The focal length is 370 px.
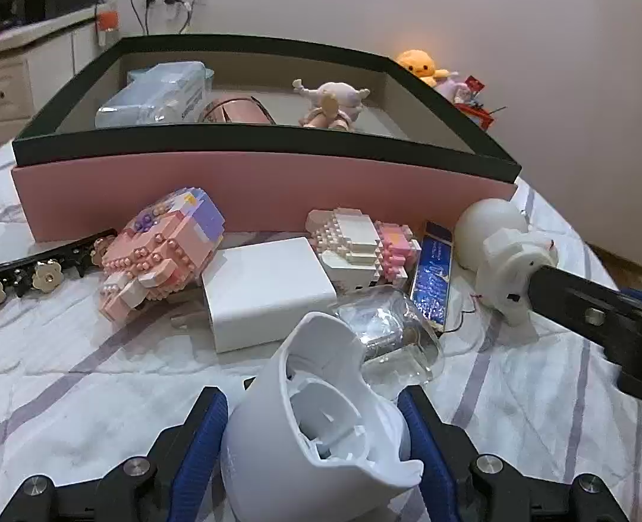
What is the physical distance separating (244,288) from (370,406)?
65 millimetres

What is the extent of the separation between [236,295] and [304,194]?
6.9cm

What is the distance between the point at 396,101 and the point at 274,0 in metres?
1.049

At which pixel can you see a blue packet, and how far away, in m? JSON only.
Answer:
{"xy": [434, 277], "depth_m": 0.175}

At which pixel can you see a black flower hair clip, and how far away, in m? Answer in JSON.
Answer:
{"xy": [21, 277], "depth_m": 0.122}

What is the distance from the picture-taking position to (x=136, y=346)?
125mm

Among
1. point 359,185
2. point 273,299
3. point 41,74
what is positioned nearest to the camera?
point 273,299

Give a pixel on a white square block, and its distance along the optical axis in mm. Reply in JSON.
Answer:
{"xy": [270, 289], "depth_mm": 138}

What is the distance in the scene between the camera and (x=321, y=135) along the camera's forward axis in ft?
0.528

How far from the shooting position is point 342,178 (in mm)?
177

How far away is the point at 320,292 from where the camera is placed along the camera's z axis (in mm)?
141

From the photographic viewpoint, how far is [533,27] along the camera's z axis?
3.424ft

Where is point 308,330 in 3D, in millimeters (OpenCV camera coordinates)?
(-3, 19, 100)

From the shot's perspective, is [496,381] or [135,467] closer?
[135,467]

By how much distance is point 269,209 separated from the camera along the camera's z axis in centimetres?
18.0

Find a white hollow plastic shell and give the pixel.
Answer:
(318, 438)

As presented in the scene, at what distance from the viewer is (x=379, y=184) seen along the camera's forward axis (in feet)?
0.607

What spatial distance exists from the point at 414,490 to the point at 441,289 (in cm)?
9.5

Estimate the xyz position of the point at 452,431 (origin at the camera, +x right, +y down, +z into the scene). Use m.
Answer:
(0.036, 0.045, 0.086)

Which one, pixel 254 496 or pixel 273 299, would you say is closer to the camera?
pixel 254 496

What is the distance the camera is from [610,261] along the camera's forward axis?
188.3cm
